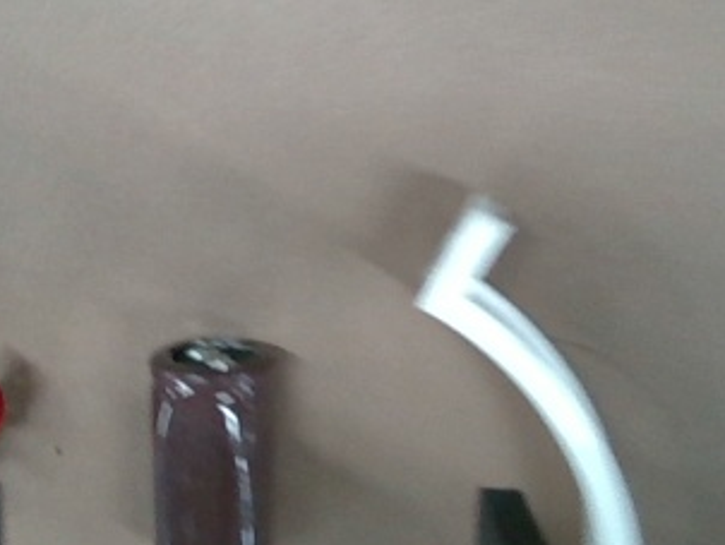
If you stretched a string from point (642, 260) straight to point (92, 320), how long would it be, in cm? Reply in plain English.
Somewhere around 13.8 cm.

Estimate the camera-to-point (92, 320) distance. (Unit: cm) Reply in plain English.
Depth: 24.1 cm.

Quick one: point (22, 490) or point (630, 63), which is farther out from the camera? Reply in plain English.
The farther one is point (22, 490).

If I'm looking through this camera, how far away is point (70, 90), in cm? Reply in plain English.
Estimated at 22.8 cm.

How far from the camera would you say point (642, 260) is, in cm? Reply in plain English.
22.6 cm, roughly.

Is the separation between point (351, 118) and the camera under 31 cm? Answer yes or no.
yes

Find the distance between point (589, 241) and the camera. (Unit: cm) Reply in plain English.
I'd say 22.6 cm.

